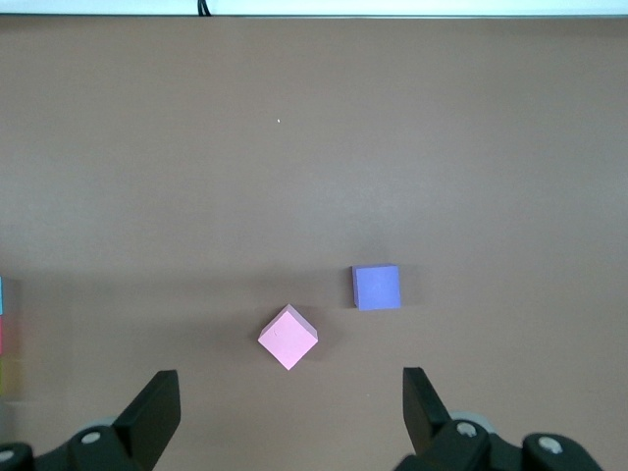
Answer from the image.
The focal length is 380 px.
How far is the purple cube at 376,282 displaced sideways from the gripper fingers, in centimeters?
To line the gripper up with the purple cube at 376,282, it needs to move 9.8 centimeters to the right.
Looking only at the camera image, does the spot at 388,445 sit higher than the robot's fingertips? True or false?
False.
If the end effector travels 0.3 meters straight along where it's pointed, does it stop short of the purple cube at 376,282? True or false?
True.
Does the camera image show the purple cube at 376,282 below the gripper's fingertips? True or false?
False.
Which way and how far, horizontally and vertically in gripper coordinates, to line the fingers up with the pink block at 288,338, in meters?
To line the gripper up with the pink block at 288,338 in its own frame, it should move 0.024 meters to the left and 0.125 meters down.
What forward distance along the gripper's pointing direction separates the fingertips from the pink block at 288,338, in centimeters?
In the gripper's forward direction, the gap from the tips to the pink block at 288,338 measures 35.9 centimeters.
